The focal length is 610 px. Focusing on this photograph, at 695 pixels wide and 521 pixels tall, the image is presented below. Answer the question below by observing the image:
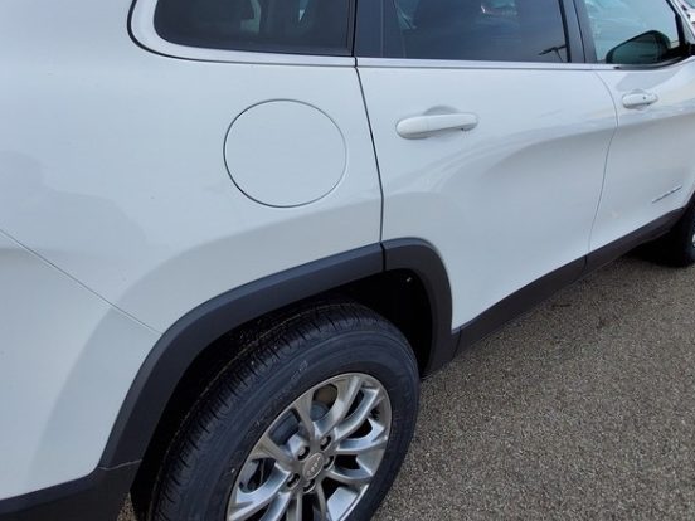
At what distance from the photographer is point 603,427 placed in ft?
8.38

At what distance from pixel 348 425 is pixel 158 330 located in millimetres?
724

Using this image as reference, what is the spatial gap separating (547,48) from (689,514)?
1.57 metres

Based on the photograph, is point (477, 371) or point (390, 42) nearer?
point (390, 42)

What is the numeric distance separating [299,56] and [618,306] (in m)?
2.66

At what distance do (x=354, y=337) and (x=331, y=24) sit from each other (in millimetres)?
789

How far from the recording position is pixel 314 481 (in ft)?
5.62

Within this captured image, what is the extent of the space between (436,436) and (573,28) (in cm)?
159

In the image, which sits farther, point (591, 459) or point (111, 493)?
point (591, 459)

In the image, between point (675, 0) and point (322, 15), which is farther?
point (675, 0)

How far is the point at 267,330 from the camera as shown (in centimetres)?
149

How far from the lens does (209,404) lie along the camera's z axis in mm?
1388

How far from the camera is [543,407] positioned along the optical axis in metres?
2.63

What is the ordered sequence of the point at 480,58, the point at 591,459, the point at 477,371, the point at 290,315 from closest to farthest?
1. the point at 290,315
2. the point at 480,58
3. the point at 591,459
4. the point at 477,371

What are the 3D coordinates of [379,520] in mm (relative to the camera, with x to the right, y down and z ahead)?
(83, 803, 2059)

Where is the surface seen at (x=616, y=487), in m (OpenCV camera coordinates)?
(0.86, 0.73, 2.27)

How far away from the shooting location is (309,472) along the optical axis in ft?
5.50

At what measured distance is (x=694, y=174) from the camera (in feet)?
11.1

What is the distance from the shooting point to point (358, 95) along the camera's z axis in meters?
1.44

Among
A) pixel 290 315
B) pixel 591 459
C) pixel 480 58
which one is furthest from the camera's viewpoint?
pixel 591 459

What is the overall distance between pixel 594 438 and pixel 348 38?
5.84 ft

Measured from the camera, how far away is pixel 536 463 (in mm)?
2337

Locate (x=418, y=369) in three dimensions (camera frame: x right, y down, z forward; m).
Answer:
(0.20, 0.32, 1.95)
